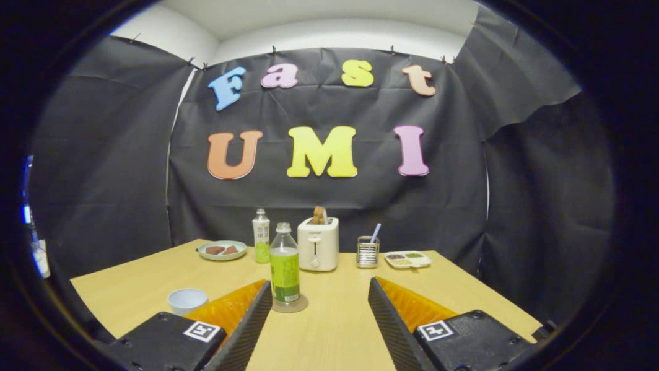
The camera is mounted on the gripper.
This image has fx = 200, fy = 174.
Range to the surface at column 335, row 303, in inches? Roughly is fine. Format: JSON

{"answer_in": 15}

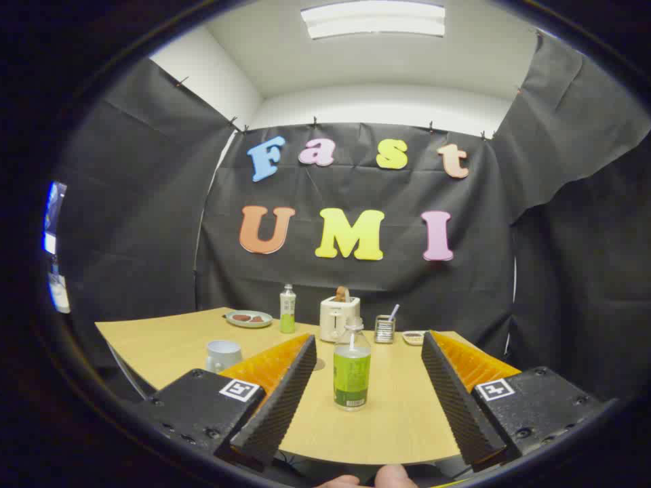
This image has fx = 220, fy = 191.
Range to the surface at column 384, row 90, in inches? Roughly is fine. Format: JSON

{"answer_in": 56}

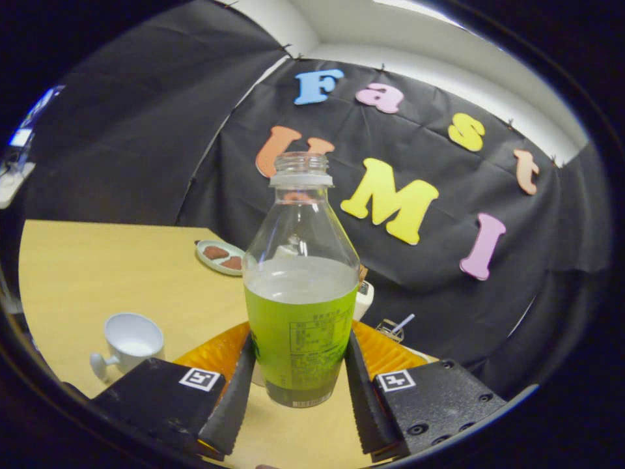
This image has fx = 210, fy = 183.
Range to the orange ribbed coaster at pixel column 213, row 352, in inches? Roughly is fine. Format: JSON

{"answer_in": 3}

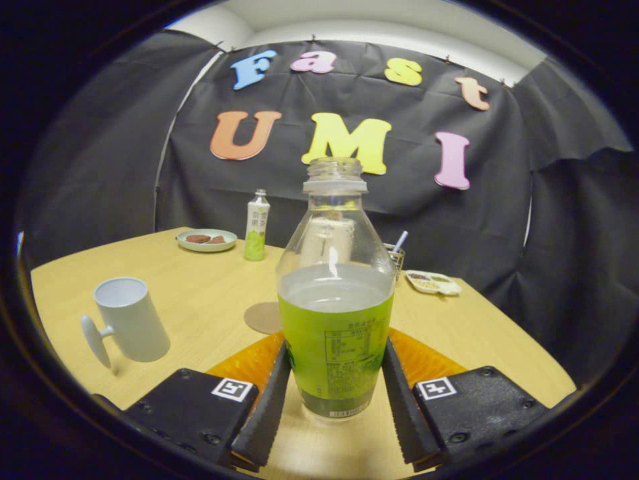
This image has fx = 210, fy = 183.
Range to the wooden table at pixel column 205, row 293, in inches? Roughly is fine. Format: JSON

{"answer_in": 14}

